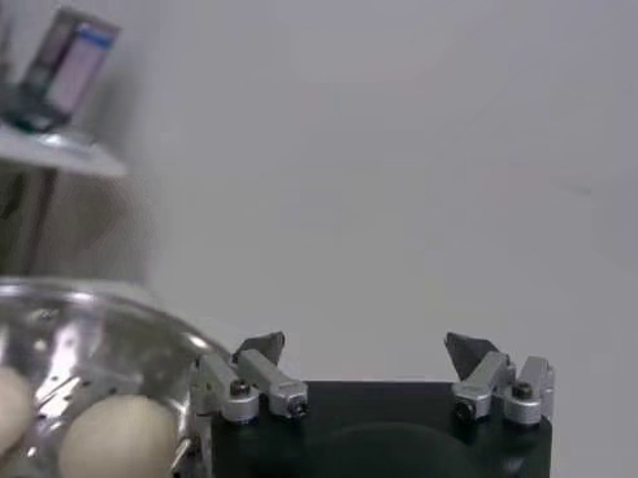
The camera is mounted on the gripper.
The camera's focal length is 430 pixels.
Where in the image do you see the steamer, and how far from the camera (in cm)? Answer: x=82, y=312, 38.7 cm
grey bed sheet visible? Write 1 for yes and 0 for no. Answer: 0
